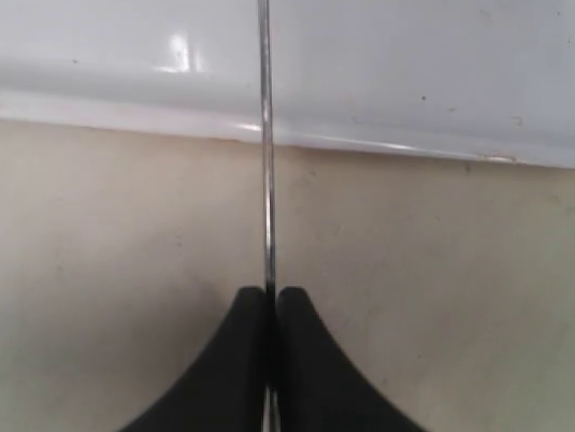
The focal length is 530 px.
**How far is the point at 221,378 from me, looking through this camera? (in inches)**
3.2 inches

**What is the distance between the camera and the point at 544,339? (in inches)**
7.1 inches

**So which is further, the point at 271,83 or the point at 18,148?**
the point at 271,83

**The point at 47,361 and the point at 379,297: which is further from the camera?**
the point at 379,297

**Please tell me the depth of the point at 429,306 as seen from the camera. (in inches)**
6.5 inches

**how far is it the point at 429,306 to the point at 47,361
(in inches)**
4.2 inches

